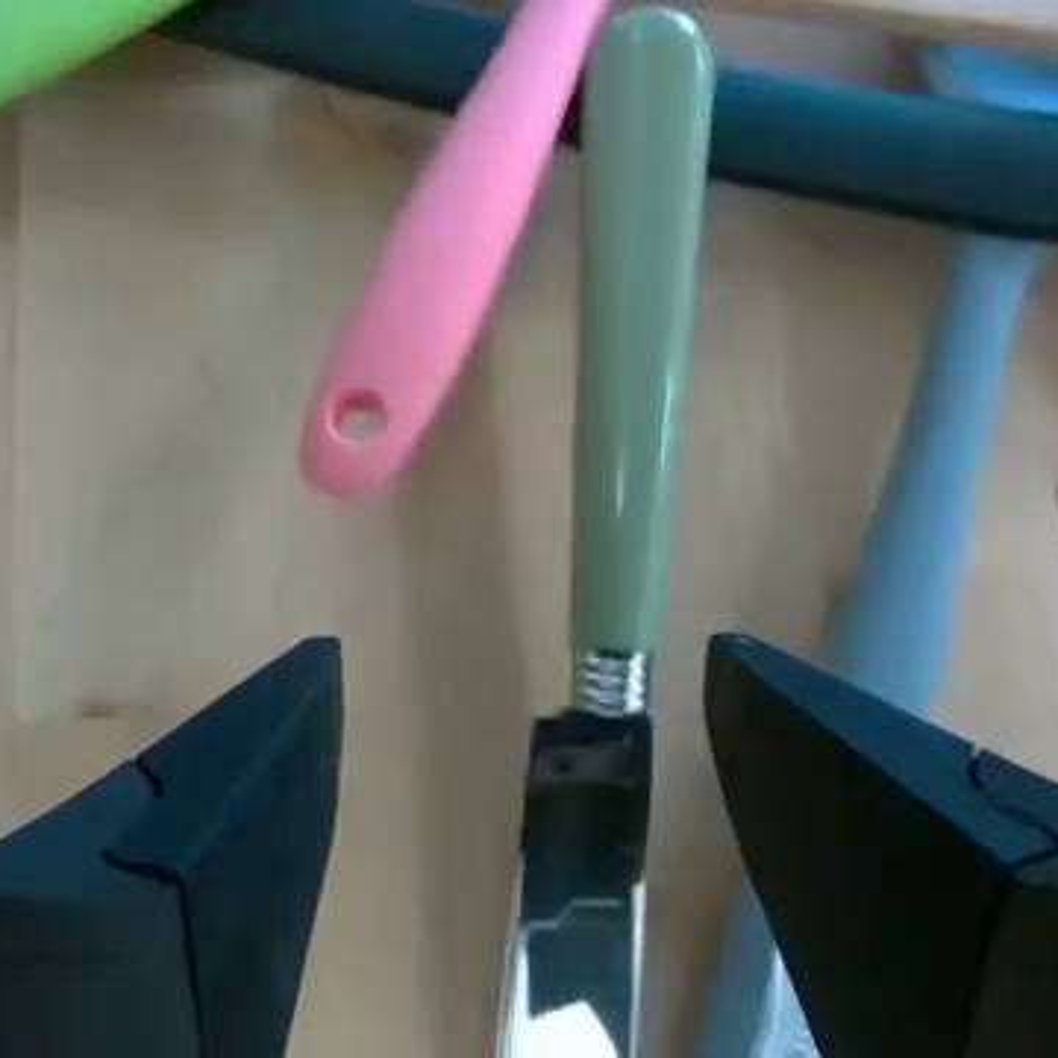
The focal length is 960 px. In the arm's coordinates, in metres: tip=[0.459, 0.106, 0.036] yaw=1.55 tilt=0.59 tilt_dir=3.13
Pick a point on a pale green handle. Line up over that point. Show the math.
Pale green handle: pixel (650, 63)
Where the gripper would land: (520, 704)
Error right in the image ≈ 0.019 m
Error up in the image ≈ 0.095 m
Image right, in the arm's axes = (cos(yaw), sin(yaw)) = (cos(1.55), sin(1.55)) = (0.021, 1.000)
Image up, in the arm's axes = (-sin(yaw), cos(yaw)) = (-1.000, 0.021)
Move = error right * image right + error up * image up = 0.019 * (0.021, 1.000) + 0.095 * (-1.000, 0.021) = (-0.095, 0.021) m
New position = tip + move = (0.459, 0.106) + (-0.095, 0.021) = (0.364, 0.127) m
Distance to move = sqrt((-0.095)^2 + 0.021^2) = 0.097 m
Already lined up (within 0.02 m)? 0.097 >= 0.02, so no
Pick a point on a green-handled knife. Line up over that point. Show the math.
Green-handled knife: pixel (571, 953)
Where the gripper would land: (520, 704)
Error right in the image ≈ 0.006 m
Error up in the image ≈ -0.034 m
Image right, in the arm's axes = (cos(yaw), sin(yaw)) = (cos(1.55), sin(1.55)) = (0.021, 1.000)
Image up, in the arm's axes = (-sin(yaw), cos(yaw)) = (-1.000, 0.021)
Move = error right * image right + error up * image up = 0.006 * (0.021, 1.000) + (-0.034) * (-1.000, 0.021) = (0.034, 0.005) m
New position = tip + move = (0.459, 0.106) + (0.034, 0.005) = (0.493, 0.111) m
Distance to move = sqrt(0.034^2 + 0.005^2) = 0.034 m
Already lined up (within 0.02 m)? 0.034 >= 0.02, so no
